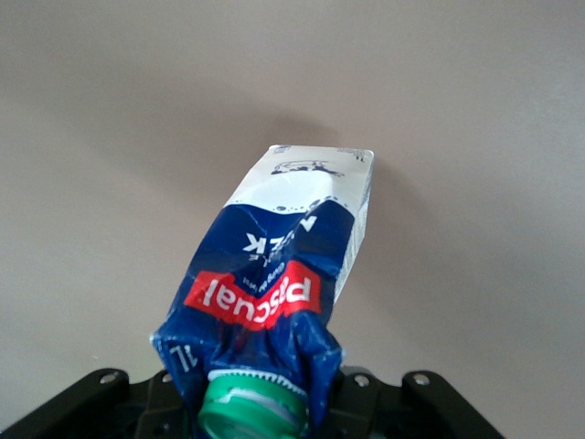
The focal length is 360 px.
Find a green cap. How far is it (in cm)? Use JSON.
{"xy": [251, 412], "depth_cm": 9.1}
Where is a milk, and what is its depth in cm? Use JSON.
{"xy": [286, 265], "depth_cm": 12.1}
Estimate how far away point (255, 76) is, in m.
0.284
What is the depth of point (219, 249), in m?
0.134
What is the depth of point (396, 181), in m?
0.296
